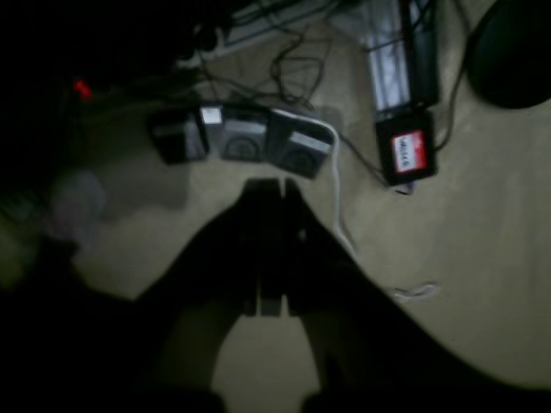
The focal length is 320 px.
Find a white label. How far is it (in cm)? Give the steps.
Position in the image: (302, 139)
Opposite edges: (291, 135), (330, 149)
Size in the image = √((330 - 291)² + (149 - 135)²) = 41 px
Physical size ≈ 8.6 cm
Distance from the camera = focal length · physical size / size in the image = 320 · 8.6 / 41 = 67.1 cm
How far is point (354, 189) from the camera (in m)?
0.735
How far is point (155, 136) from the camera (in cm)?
66.0
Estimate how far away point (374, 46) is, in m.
0.556
